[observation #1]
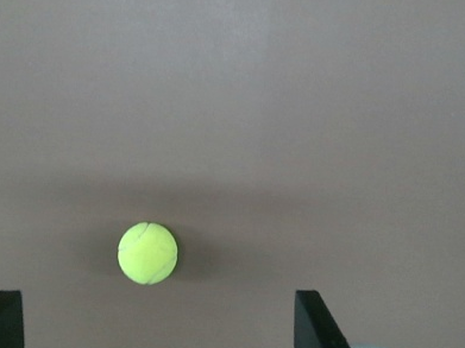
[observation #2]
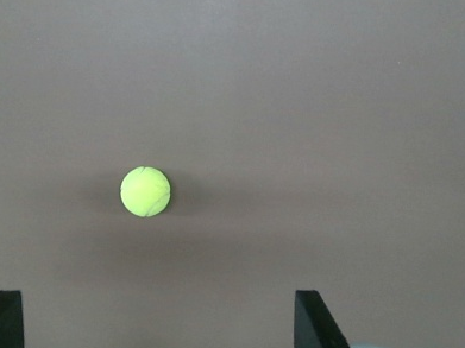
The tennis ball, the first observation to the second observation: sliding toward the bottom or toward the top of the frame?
toward the top

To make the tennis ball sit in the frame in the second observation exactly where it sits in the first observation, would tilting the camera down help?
no

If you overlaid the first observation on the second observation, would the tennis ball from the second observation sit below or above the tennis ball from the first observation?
above

